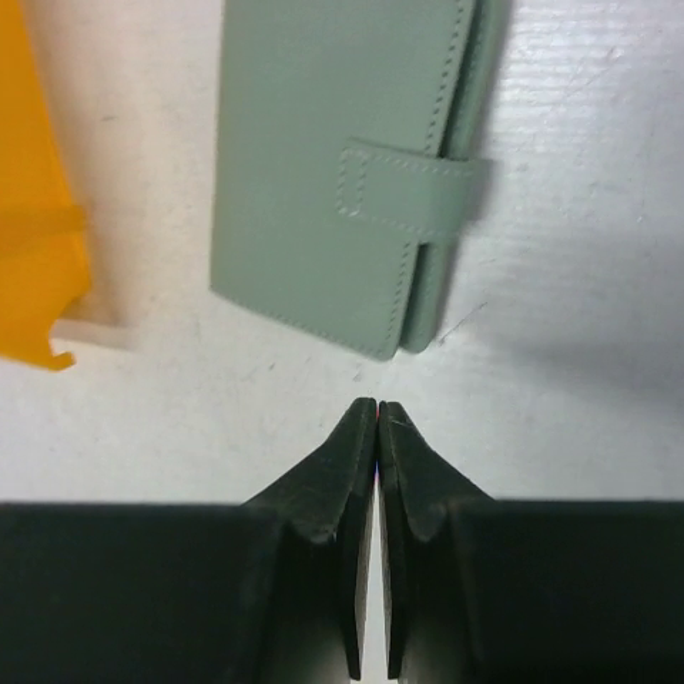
To be level with the green wallet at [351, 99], the gripper must still advance 6.1 cm.
The left-right offset of the green wallet with respect to the end effector is 0.7 cm left.
The orange bin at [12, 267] lies to the gripper's left.
The approach-axis offset between the TCP and the orange bin is 6.7 cm.
